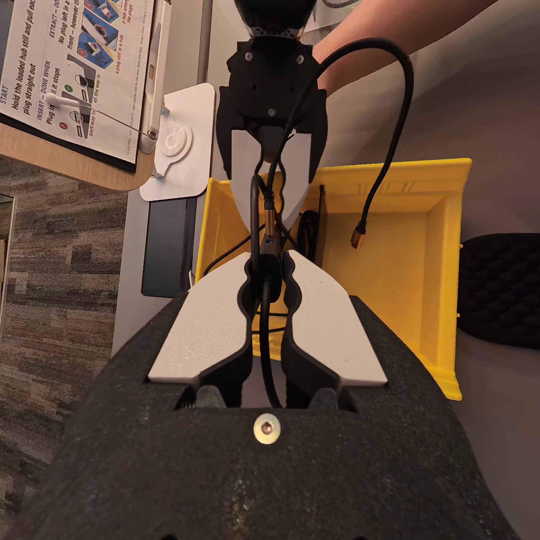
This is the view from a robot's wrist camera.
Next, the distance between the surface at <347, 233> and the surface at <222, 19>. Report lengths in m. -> about 0.499 m
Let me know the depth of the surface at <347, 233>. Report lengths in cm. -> about 33.0 cm
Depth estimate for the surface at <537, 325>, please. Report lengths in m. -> about 0.242 m
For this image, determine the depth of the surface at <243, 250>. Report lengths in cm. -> about 36.9 cm
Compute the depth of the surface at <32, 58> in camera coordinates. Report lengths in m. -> about 0.217 m
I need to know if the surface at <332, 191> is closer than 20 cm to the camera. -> no
